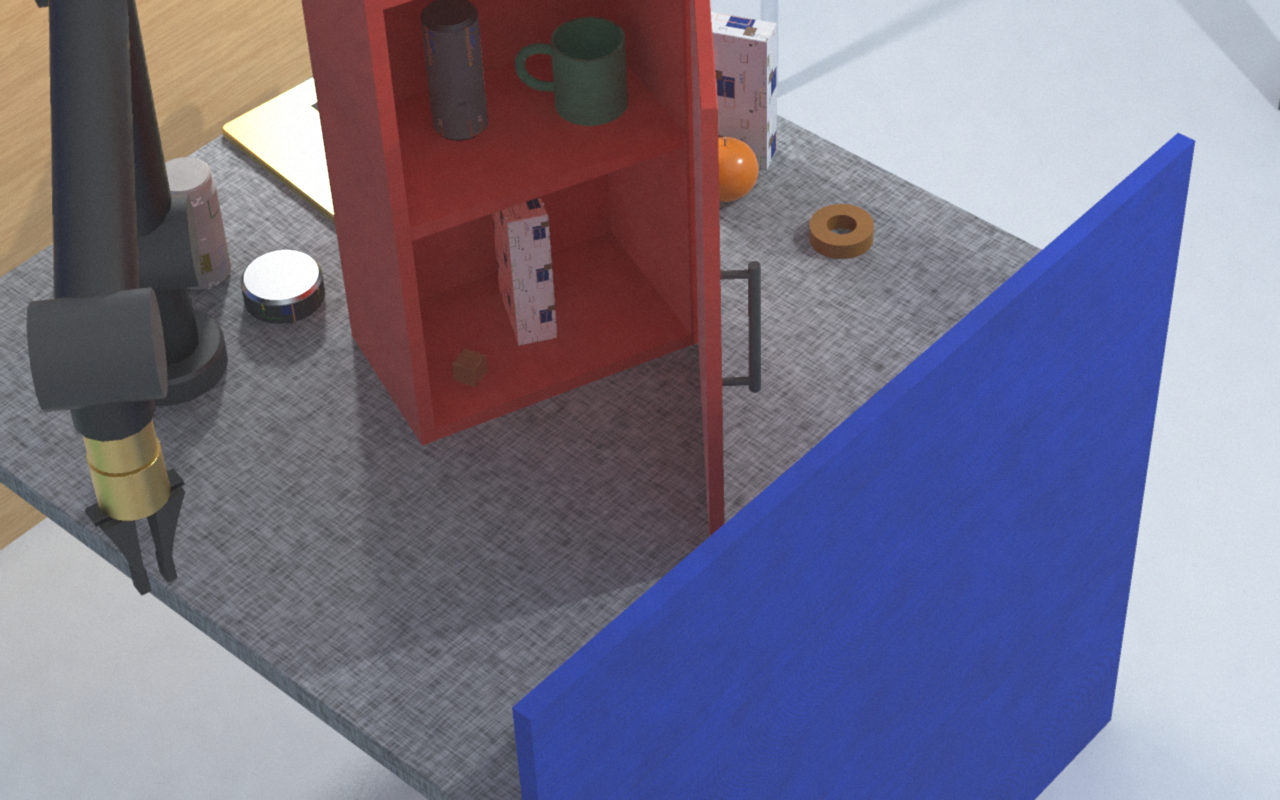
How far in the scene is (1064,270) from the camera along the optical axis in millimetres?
2440

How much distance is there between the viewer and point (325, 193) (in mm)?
2845

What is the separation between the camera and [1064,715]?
3.019 metres

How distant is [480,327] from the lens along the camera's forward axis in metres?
2.677

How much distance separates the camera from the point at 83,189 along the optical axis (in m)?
2.180

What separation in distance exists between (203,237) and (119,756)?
78.0 cm

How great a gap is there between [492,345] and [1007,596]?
593 mm

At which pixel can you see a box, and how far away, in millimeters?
(526, 270), 2589 millimeters

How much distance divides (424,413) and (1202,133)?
5.928 ft

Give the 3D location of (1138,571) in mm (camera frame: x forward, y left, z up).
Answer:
(3327, -634, -218)

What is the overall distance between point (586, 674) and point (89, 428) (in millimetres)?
458

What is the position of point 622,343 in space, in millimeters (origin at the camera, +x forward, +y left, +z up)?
(2653, 18, 57)

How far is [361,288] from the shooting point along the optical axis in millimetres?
2584

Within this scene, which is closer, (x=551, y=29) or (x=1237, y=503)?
(x=551, y=29)

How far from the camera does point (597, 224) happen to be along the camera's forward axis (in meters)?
2.761

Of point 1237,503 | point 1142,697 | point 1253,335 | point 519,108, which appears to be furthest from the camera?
point 1253,335

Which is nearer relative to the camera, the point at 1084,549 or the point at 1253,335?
the point at 1084,549

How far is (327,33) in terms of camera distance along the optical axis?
2.359 metres
